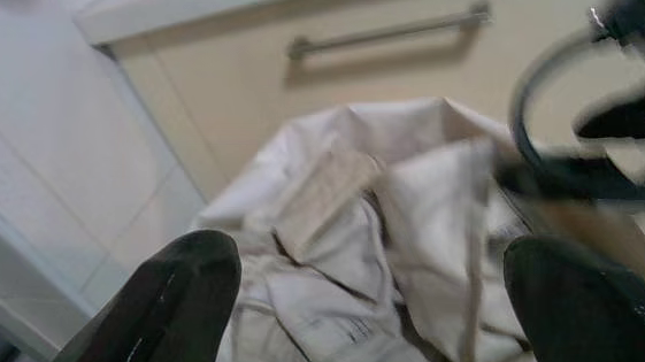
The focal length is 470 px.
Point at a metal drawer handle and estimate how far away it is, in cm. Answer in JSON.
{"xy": [301, 46], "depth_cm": 44.5}
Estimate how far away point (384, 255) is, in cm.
35.4
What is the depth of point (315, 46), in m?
0.438
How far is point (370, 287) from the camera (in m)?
0.361
